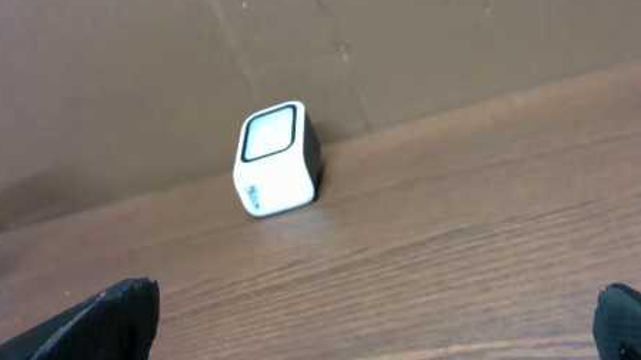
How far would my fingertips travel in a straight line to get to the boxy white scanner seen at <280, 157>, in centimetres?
About 44.5 cm straight-line.
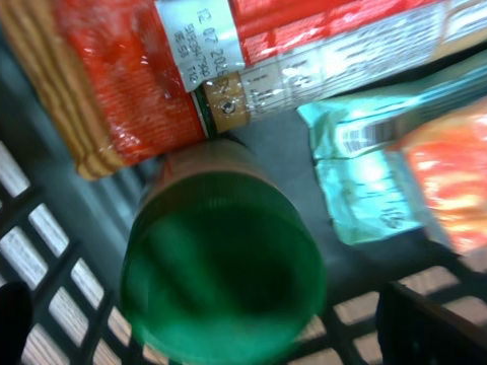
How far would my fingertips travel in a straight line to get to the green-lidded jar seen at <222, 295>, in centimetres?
About 0.8 cm straight-line.
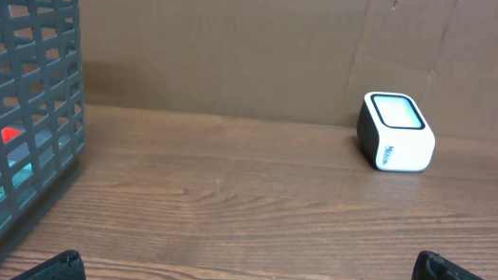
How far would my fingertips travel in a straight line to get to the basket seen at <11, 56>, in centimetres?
About 26.7 cm straight-line.
